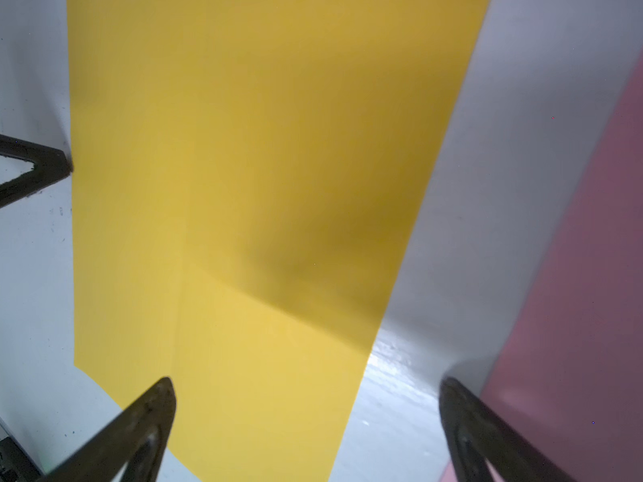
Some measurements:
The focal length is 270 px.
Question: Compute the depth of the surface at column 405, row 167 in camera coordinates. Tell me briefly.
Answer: Maybe 9.6 centimetres.

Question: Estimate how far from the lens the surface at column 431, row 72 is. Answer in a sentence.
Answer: The depth is 8.8 centimetres.

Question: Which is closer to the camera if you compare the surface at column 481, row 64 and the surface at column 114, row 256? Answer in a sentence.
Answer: It looks like the surface at column 481, row 64 is nearer.

